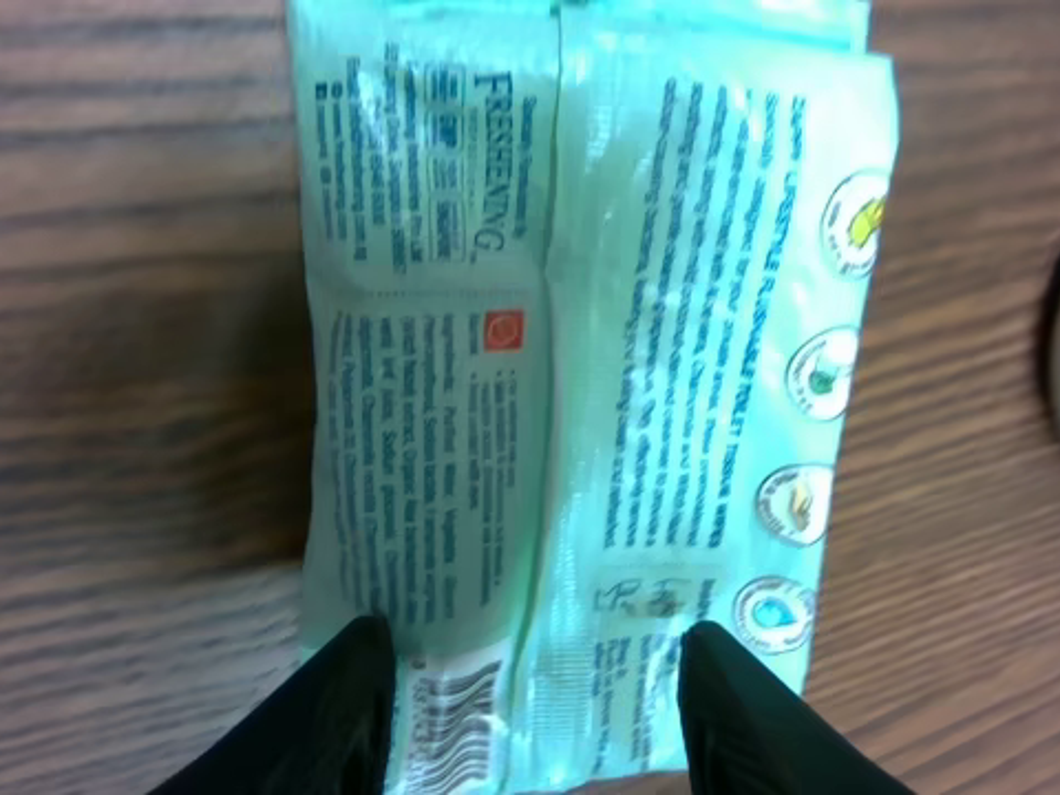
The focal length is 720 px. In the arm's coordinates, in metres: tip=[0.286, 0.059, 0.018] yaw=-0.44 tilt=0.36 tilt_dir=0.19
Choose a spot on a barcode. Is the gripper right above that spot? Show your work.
Barcode: at (453, 703)
Where the gripper would land: (526, 627)
Error right in the image ~ -0.011 m
Error up in the image ~ -0.010 m
Image right, in the arm's axes = (cos(yaw), sin(yaw)) = (cos(-0.44), sin(-0.44)) = (0.905, -0.426)
Image up, in the arm's axes = (-sin(yaw), cos(yaw)) = (0.426, 0.905)
Move = error right * image right + error up * image up = -0.011 * (0.905, -0.426) + (-0.010) * (0.426, 0.905) = (-0.014, -0.004) m
Goal = tip + move = (0.286, 0.059) + (-0.014, -0.004) = (0.272, 0.055) m
Distance to move = sqrt((-0.014)**2 + (-0.004)**2) = 0.015 m
Lined up (within 0.02 m)? 0.015 < 0.02, so yes
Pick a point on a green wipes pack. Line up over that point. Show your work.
Green wipes pack: at (597, 173)
Where the gripper would land: (526, 627)
Error right in the image ~ 0.010 m
Error up in the image ~ 0.062 m
Image right, in the arm's axes = (cos(yaw), sin(yaw)) = (cos(-0.44), sin(-0.44)) = (0.905, -0.426)
Image up, in the arm's axes = (-sin(yaw), cos(yaw)) = (0.426, 0.905)
Move = error right * image right + error up * image up = 0.010 * (0.905, -0.426) + 0.062 * (0.426, 0.905) = (0.035, 0.052) m
Goal = tip + move = (0.286, 0.059) + (0.035, 0.052) = (0.321, 0.111) m
Distance to move = sqrt(0.035**2 + 0.052**2) = 0.063 m
Already lined up (within 0.02 m)? 0.063 >= 0.02, so no
